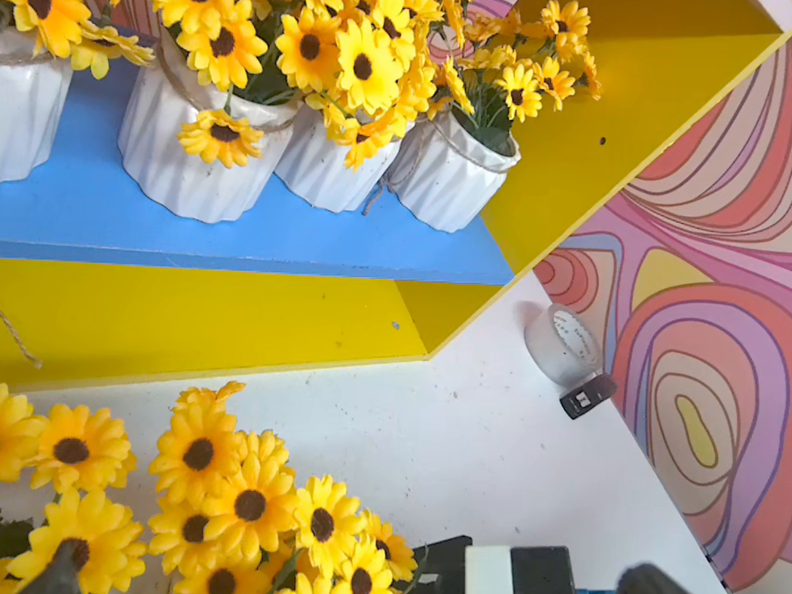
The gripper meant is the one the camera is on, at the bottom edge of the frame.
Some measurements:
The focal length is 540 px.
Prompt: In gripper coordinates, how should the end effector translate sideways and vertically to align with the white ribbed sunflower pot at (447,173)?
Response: Right 8.3 centimetres, then down 3.5 centimetres

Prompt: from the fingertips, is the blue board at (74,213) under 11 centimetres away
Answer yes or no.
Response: No

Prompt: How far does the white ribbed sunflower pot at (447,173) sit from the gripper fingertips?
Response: 37.8 centimetres

